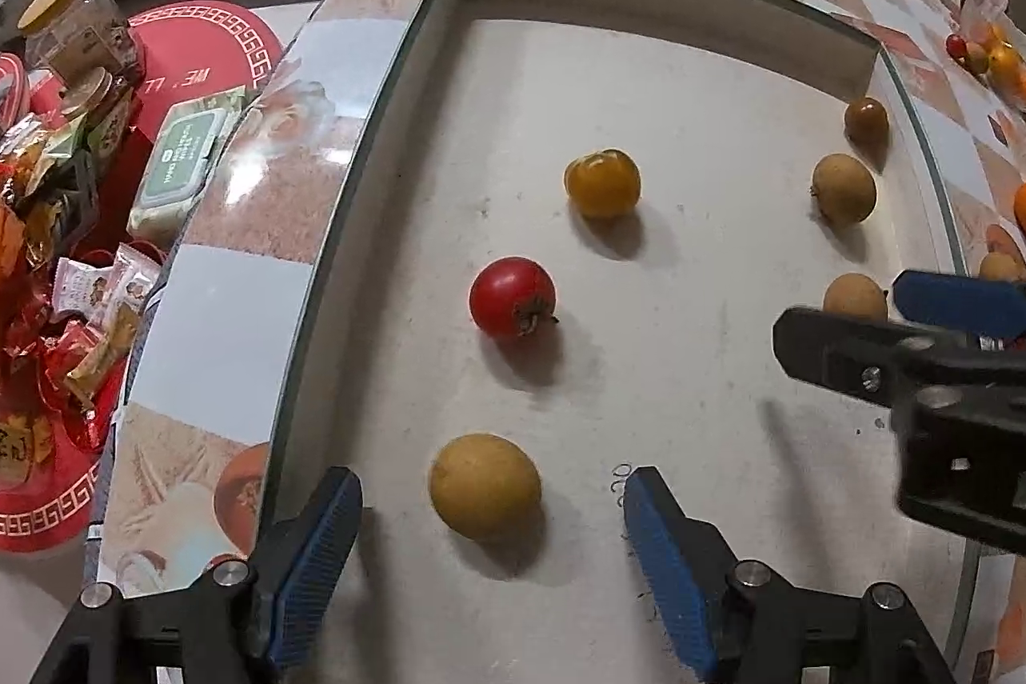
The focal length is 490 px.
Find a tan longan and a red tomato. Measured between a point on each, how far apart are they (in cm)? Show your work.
Tan longan: at (485, 486), depth ≈ 10.6 cm
Red tomato: at (513, 298), depth ≈ 12.2 cm
Gap across the image ≈ 4.3 cm
Depth gap = 12.2 − 10.6 = 1.6 cm
Total distance = √(gap across the image² + depth gap²) = √(4.3² + 1.6²) = 4.6 cm
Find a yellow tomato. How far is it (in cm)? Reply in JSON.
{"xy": [601, 182], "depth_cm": 13.4}
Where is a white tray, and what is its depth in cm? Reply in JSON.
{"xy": [688, 33], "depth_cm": 18.2}
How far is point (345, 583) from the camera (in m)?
0.123
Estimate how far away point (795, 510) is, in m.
0.125
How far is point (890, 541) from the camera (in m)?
0.121
